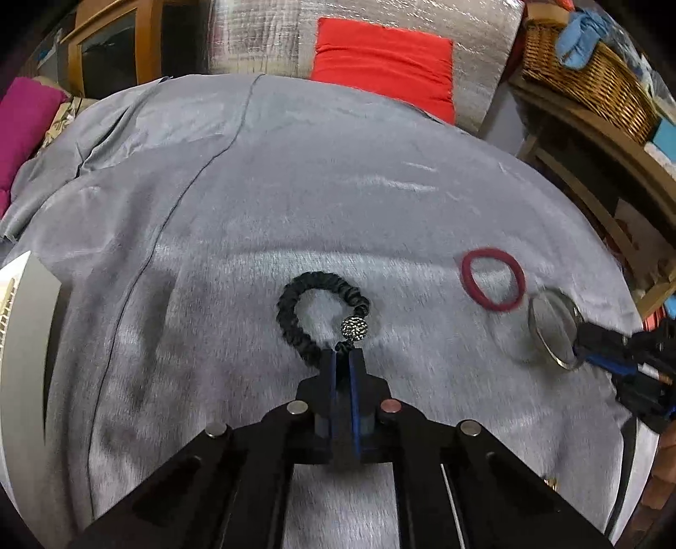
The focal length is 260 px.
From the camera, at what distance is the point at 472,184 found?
0.277 metres

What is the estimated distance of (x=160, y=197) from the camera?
19.4cm

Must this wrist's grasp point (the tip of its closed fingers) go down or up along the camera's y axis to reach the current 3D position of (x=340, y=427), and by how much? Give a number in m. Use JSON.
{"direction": "down", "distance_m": 0.029}

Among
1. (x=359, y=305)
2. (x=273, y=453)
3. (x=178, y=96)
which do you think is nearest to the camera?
(x=273, y=453)

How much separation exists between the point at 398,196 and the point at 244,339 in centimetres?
18.3

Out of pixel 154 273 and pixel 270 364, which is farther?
pixel 154 273

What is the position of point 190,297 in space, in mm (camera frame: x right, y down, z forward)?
(-92, 5, 145)

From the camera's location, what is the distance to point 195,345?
12.7cm

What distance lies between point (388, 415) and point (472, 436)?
2.8 cm

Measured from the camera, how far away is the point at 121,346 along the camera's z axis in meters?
0.113

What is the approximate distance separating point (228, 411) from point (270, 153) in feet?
0.886

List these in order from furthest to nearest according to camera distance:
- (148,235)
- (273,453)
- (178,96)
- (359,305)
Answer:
(178,96)
(148,235)
(359,305)
(273,453)

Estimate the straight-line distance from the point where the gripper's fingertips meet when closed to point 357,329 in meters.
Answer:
0.018

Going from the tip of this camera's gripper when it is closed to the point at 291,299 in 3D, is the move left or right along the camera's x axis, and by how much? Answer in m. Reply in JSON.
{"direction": "left", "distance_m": 0.026}

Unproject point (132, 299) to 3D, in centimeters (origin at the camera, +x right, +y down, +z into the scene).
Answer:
(-13.5, 0.6, 13.2)

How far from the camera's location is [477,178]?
29.2 centimetres

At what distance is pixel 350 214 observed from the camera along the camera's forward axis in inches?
7.93

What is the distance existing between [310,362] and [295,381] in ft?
0.040

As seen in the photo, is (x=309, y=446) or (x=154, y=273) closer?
(x=309, y=446)

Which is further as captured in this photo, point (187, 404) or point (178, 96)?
point (178, 96)

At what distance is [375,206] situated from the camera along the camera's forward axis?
21.3 cm

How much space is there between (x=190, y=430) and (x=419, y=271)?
0.546 ft

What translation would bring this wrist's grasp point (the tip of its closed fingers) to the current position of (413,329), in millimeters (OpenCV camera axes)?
(44, -12, 13)

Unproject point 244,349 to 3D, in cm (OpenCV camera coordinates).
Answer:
(-4.9, 3.1, 12.9)

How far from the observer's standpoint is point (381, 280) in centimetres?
16.1

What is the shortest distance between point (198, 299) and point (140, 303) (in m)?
0.044

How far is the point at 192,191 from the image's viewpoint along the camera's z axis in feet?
0.675
